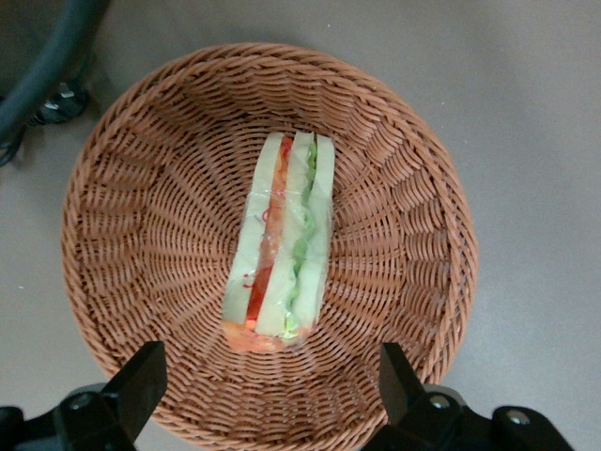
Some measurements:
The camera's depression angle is 78 degrees.
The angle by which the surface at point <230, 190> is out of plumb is 86 degrees.
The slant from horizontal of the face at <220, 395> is 59 degrees.
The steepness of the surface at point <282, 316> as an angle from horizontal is 41 degrees.
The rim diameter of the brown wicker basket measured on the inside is 272 millimetres.
